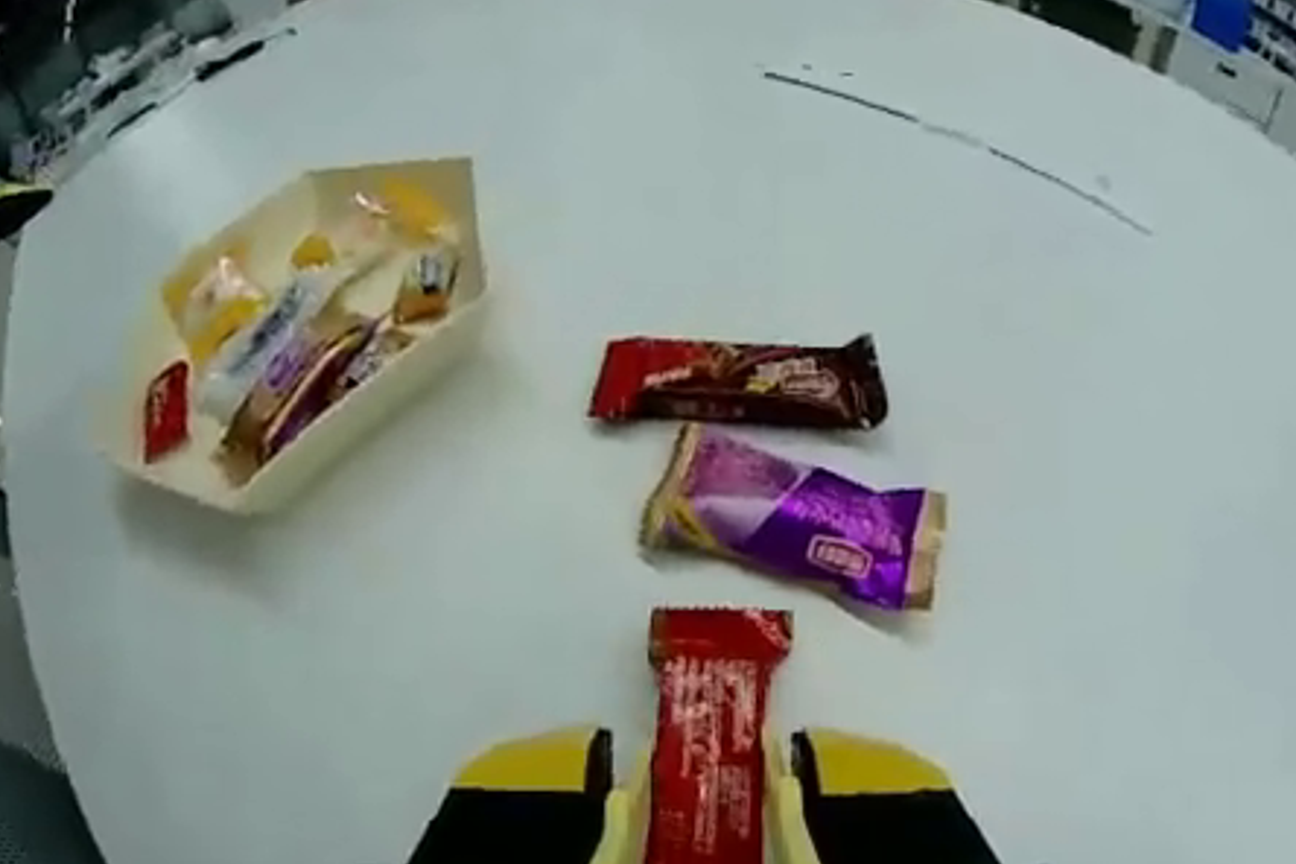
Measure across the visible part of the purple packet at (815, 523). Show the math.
Physical span ≈ 8.4 cm
Edge pixels: (660, 484), (937, 555)
Span in pixels = √((937 − 660)² + (555 − 484)²) = 286 px
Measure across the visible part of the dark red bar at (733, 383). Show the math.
Physical span ≈ 9.7 cm
Edge pixels: (596, 383), (882, 383)
Span in pixels = 882 − 596 = 286 px
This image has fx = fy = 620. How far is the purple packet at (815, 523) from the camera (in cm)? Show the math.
Depth = focal length × physical span ÷ span in pixels = 620 × 8.4 ÷ 286 = 18.2 cm
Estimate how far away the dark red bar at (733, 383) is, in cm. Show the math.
Depth = focal length × physical span ÷ span in pixels = 620 × 9.7 ÷ 286 = 21.0 cm
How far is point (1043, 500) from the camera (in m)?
0.188
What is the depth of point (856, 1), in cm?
56.7
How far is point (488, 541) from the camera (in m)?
0.181
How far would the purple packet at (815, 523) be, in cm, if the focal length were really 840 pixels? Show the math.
Depth = focal length × physical span ÷ span in pixels = 840 × 8.4 ÷ 286 = 24.7 cm
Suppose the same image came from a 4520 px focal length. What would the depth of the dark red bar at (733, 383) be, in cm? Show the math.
Depth = focal length × physical span ÷ span in pixels = 4520 × 9.7 ÷ 286 = 153.3 cm
